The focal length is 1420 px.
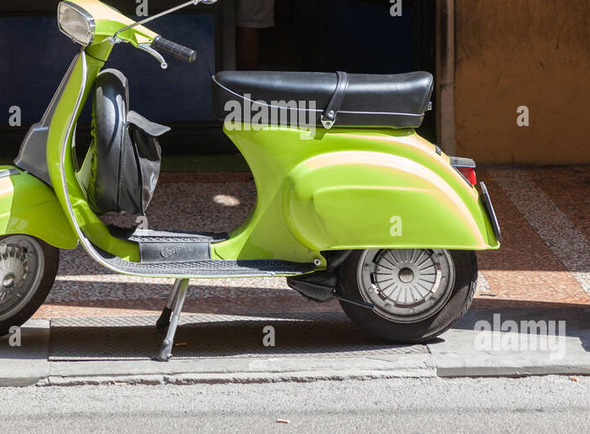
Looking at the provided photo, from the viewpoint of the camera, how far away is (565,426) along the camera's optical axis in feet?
16.6

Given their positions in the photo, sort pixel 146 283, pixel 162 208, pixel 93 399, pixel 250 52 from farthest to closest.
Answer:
pixel 250 52 → pixel 162 208 → pixel 146 283 → pixel 93 399

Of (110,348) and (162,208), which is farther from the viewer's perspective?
(162,208)

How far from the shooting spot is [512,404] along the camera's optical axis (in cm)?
529

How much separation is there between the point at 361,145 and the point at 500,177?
11.1 ft

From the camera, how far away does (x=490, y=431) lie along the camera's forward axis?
503 centimetres

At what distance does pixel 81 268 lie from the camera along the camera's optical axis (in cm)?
701

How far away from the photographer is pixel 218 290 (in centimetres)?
667

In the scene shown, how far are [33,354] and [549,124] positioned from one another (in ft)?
14.5

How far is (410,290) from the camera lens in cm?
571

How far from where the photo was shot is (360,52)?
9821mm

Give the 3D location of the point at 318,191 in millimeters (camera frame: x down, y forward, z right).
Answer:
(-99, 5527, 92)

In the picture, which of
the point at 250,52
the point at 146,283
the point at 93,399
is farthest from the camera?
the point at 250,52

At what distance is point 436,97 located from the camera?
29.8 ft

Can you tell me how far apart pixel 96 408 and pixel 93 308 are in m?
1.17

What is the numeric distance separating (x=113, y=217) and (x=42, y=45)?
1423 millimetres

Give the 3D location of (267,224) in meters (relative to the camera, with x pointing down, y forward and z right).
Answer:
(0.03, 5.68, -0.11)

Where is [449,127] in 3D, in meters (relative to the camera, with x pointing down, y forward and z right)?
(-0.57, 9.02, 0.99)

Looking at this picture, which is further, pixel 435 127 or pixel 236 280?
pixel 435 127

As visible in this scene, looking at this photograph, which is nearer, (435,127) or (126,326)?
(126,326)

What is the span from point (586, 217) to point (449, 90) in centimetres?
147

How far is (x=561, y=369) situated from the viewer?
18.3 feet

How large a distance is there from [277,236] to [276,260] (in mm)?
103
